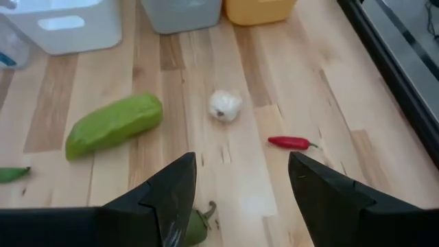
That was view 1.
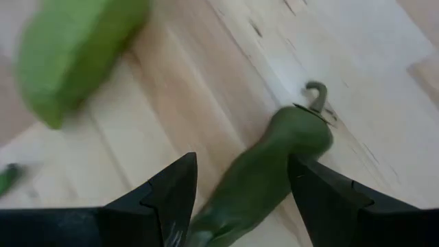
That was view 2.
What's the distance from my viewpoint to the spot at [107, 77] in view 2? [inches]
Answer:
7 inches
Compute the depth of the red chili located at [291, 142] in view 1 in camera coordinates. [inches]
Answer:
11 inches
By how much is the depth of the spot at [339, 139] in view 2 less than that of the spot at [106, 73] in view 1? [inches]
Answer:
8 inches
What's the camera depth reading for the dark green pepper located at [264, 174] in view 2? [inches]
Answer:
5 inches
